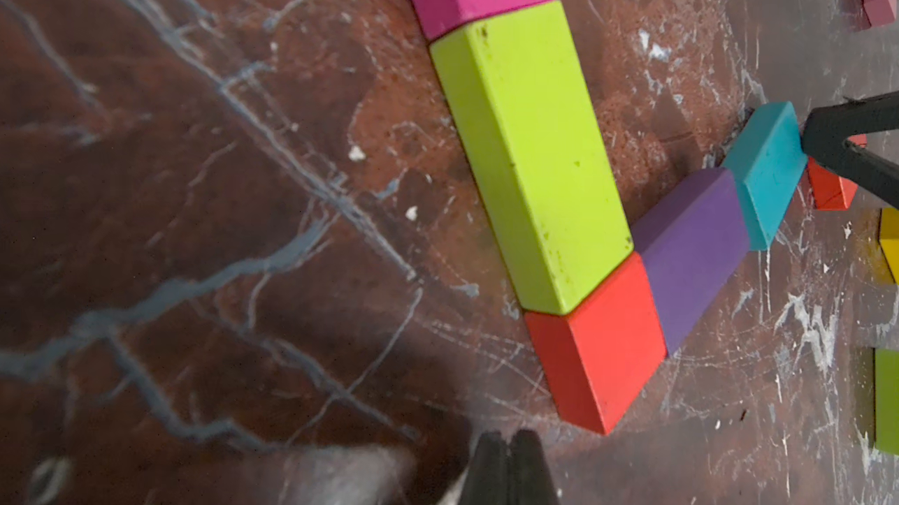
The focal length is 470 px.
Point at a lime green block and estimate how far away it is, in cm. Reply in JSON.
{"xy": [510, 76], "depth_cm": 9.4}
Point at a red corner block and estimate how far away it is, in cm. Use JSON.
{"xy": [599, 346], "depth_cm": 10.7}
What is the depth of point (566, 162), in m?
0.10
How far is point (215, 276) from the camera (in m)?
0.07
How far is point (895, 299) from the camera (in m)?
0.37
